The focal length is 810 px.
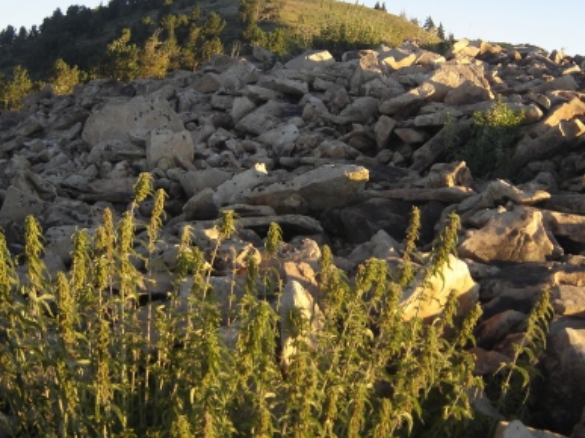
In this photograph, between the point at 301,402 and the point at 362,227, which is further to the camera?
the point at 362,227

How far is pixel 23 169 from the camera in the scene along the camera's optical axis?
39.1 ft

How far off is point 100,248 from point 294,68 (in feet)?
38.7

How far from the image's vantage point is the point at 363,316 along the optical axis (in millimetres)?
4411

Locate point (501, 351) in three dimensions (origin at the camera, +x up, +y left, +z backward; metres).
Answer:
(-0.98, -1.55, -6.02)

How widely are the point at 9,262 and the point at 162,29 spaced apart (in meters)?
31.6

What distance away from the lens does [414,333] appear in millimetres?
4660

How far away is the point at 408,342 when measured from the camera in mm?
4661

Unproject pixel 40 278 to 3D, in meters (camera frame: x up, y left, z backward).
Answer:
(-0.29, 1.23, -3.96)

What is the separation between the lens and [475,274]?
6967 mm

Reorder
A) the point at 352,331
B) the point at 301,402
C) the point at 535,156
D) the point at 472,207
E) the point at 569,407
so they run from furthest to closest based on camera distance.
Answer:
the point at 535,156, the point at 472,207, the point at 569,407, the point at 352,331, the point at 301,402

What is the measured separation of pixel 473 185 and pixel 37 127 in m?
9.91

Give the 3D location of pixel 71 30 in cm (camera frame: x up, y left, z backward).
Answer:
(1180, 1383, -5086)

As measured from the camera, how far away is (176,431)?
3.33 meters

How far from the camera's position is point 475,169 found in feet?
33.7

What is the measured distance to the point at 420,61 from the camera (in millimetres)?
15268

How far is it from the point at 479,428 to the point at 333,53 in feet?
46.8

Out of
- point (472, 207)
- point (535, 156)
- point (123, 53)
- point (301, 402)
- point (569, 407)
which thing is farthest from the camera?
point (123, 53)

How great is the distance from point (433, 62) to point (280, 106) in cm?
326

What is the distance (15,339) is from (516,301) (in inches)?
158

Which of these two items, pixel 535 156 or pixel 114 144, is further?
pixel 114 144

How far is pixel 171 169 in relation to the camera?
10.8 m

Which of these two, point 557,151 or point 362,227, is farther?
point 557,151
